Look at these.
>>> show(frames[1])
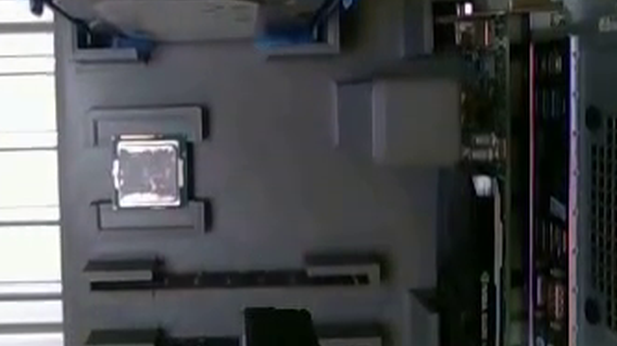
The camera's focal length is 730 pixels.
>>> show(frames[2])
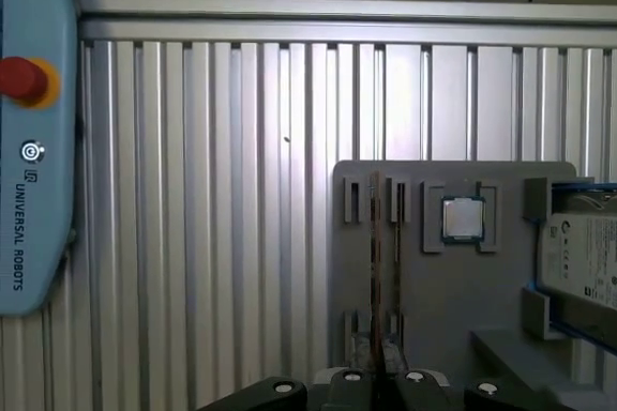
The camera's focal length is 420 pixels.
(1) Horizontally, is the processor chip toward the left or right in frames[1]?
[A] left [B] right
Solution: A
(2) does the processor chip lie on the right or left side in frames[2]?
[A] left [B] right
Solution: B
